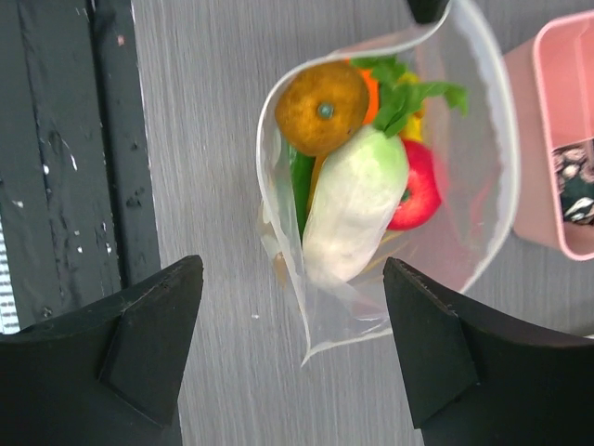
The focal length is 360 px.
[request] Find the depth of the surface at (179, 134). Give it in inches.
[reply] Close to 14.8 in.
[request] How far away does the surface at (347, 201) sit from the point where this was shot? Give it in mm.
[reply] The camera is 227 mm from the surface at (347, 201).
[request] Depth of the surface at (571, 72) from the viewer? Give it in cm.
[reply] I'd say 37.3 cm.
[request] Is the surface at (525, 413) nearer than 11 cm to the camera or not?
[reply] yes
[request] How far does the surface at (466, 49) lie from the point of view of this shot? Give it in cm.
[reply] Estimated at 18.7 cm.
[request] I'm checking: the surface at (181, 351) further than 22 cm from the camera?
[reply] no
